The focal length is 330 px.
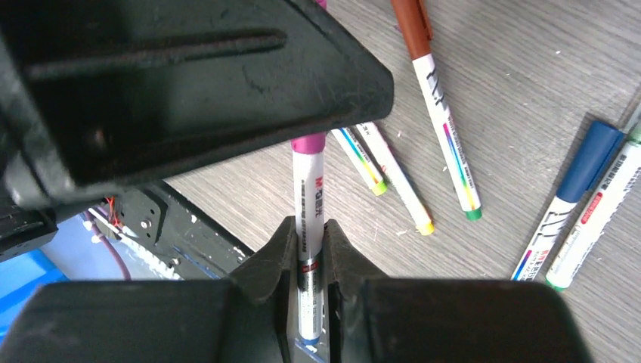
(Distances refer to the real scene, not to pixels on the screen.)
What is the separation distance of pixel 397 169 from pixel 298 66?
0.135 m

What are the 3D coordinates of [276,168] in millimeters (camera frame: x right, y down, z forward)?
(-31, -14, 256)

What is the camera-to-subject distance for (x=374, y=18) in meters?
0.180

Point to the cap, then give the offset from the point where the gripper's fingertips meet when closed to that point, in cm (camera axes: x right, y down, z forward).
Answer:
[308, 144], offset (0.0, -3.1, -4.2)

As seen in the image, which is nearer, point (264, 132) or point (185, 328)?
point (185, 328)

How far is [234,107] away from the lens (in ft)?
0.260

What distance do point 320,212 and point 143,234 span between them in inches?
12.30

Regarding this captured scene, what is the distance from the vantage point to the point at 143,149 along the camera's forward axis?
7.2cm

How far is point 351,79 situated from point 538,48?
123 millimetres

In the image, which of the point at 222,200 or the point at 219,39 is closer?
the point at 219,39

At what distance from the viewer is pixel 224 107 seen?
0.257 feet

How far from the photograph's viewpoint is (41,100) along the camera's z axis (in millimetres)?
54

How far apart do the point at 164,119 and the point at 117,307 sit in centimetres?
5.1

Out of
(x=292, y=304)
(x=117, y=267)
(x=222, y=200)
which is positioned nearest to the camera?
(x=292, y=304)

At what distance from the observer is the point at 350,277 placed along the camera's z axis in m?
0.079

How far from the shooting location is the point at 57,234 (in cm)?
48.7

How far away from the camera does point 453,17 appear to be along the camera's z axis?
16.4cm

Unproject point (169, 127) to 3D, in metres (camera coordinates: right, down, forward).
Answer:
(-0.034, -0.013, 0.075)
